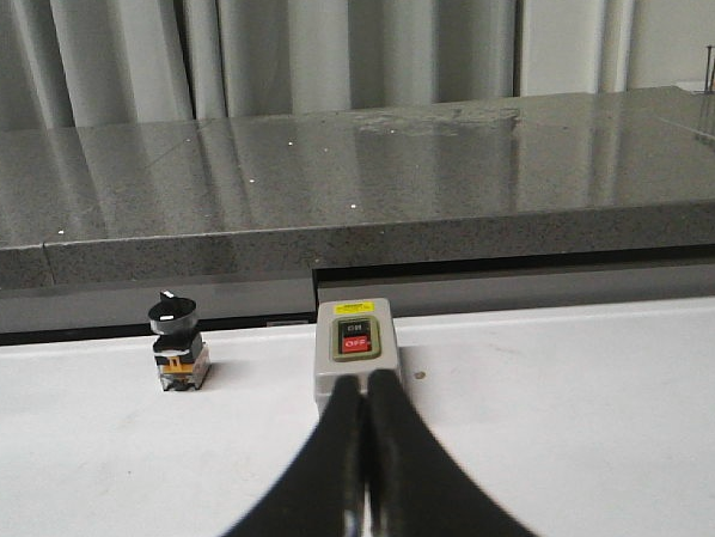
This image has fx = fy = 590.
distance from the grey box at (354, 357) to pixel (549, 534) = 15.2 cm
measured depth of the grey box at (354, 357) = 39.2 cm
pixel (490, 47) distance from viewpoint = 105.9 cm
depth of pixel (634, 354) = 45.9 cm
